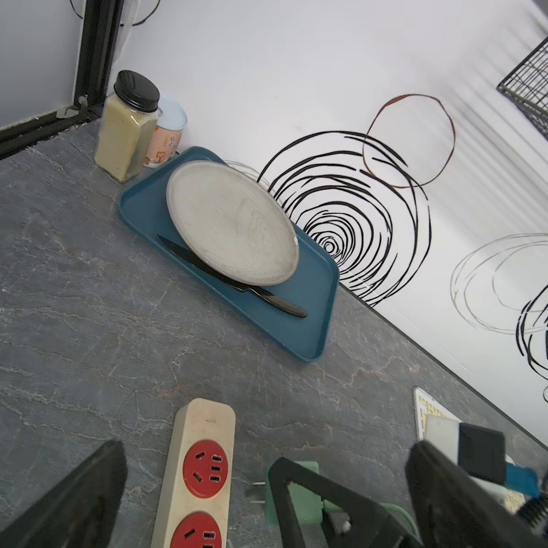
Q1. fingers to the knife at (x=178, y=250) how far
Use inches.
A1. 11.7 inches.

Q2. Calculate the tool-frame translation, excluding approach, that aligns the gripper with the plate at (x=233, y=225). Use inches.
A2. 2.0 inches left; 1.8 inches down.

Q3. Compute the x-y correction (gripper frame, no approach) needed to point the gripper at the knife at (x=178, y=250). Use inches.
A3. 4.2 inches left; 1.9 inches down.

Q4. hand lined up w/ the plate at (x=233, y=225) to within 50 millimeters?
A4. No.

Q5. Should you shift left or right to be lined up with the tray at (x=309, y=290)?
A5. Right.

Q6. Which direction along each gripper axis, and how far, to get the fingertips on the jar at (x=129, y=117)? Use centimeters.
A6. 14.3 centimeters left; 8.4 centimeters up; 29.0 centimeters forward.

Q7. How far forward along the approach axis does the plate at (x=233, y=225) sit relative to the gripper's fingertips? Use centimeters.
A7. 35.3 centimeters.

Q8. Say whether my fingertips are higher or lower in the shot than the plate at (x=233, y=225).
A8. Lower.

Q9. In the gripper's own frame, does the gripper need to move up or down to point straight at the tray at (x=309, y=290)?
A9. Down.

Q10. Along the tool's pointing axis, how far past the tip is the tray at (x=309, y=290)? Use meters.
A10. 0.344 meters.

